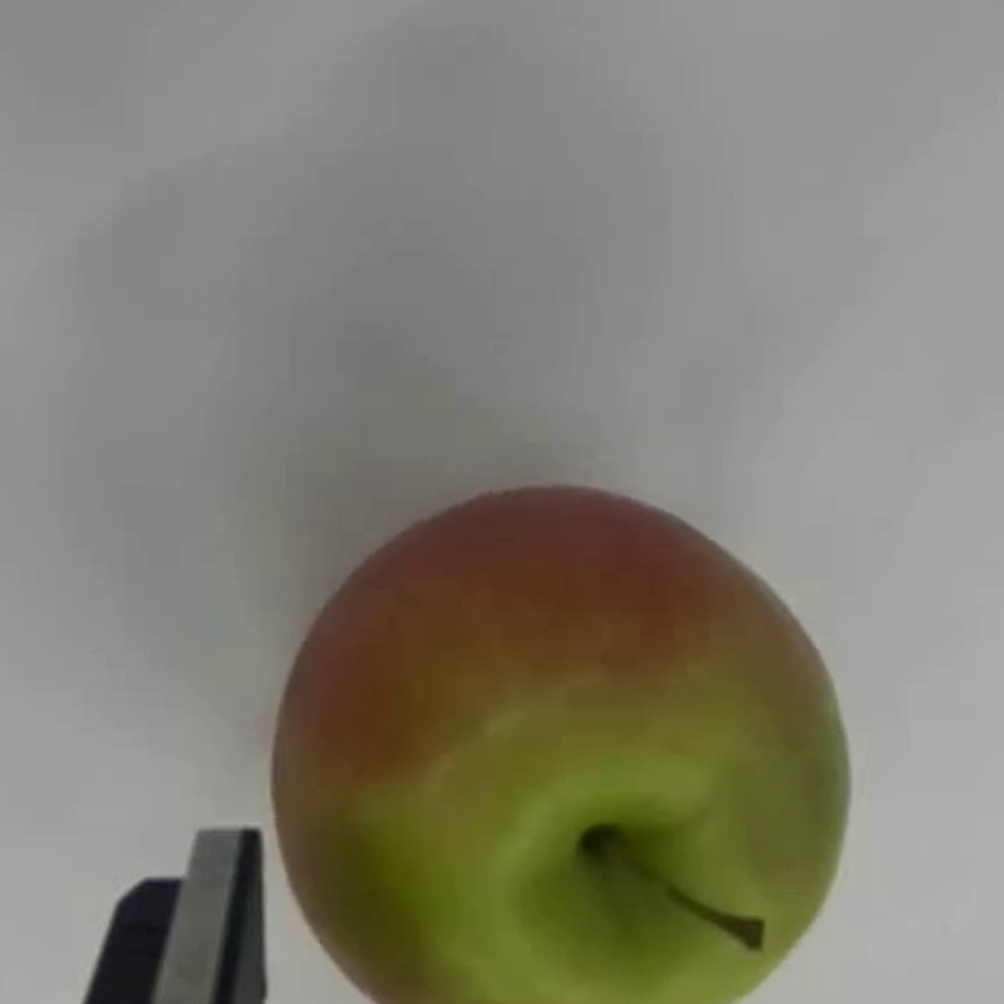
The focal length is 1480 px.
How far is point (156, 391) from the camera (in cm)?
18.9
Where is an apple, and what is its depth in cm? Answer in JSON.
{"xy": [549, 767], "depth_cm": 14.7}
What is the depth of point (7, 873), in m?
0.209
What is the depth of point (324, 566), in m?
0.201
